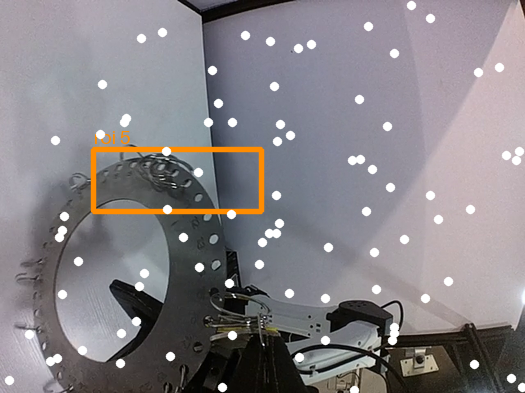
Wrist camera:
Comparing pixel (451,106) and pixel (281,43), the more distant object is pixel (281,43).
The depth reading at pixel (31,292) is 26 cm.
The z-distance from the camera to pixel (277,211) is 77 cm.
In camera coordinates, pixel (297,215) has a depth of 75 cm.
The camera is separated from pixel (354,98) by 65 cm.
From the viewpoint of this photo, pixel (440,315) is 66 cm away.
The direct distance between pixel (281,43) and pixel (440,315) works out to 91 cm.
